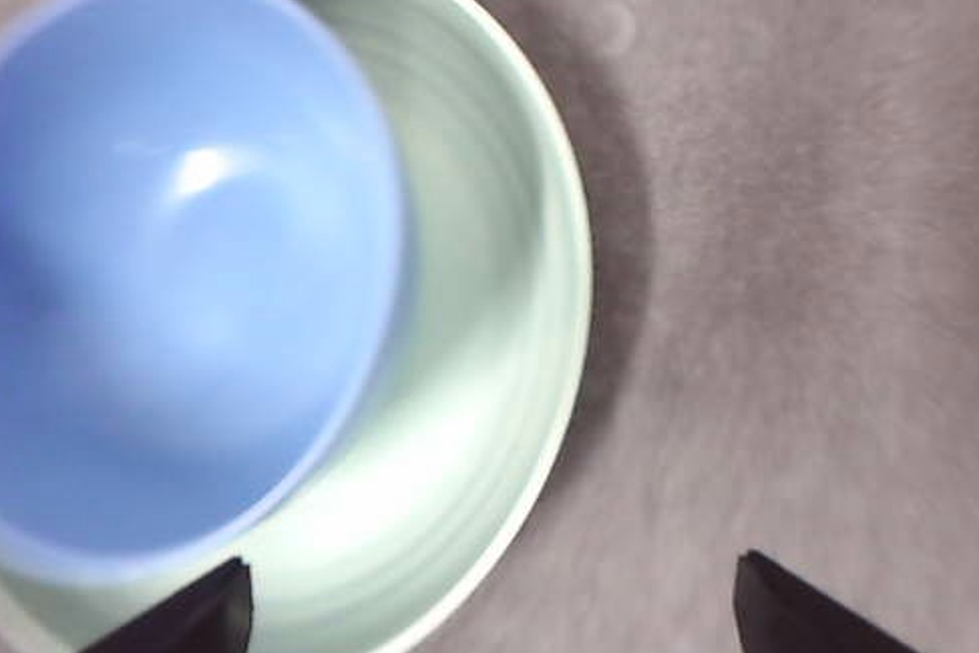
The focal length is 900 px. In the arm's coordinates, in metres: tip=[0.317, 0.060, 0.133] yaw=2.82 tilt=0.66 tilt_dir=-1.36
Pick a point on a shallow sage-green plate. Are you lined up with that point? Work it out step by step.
Shallow sage-green plate: pixel (401, 525)
Spot straight below the gripper: (648, 566)
Gap right in the image ≈ -0.064 m
Gap up in the image ≈ 0.009 m
Image right, in the arm's axes = (cos(yaw), sin(yaw)) = (cos(2.82), sin(2.82)) = (-0.949, 0.316)
Image up, in the arm's axes = (-sin(yaw), cos(yaw)) = (-0.316, -0.949)
Move = gap right * image right + gap up * image up = -0.064 * (-0.949, 0.316) + 0.009 * (-0.316, -0.949) = (0.058, -0.029) m
Target = tip + move = (0.317, 0.060) + (0.058, -0.029) = (0.375, 0.031) m
Distance to move = sqrt(0.058^2 + (-0.029)^2) = 0.065 m
Lined up (within 0.02 m)? 0.065 >= 0.02, so no
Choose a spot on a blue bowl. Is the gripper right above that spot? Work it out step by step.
Blue bowl: pixel (145, 264)
Spot straight below the gripper: (648, 566)
Gap right in the image ≈ -0.146 m
Gap up in the image ≈ 0.085 m
Image right, in the arm's axes = (cos(yaw), sin(yaw)) = (cos(2.82), sin(2.82)) = (-0.949, 0.316)
Image up, in the arm's axes = (-sin(yaw), cos(yaw)) = (-0.316, -0.949)
Move = gap right * image right + gap up * image up = -0.146 * (-0.949, 0.316) + 0.085 * (-0.316, -0.949) = (0.112, -0.127) m
Target = tip + move = (0.317, 0.060) + (0.112, -0.127) = (0.429, -0.067) m
Distance to move = sqrt(0.112^2 + (-0.127)^2) = 0.169 m
Lined up (within 0.02 m)? 0.169 >= 0.02, so no
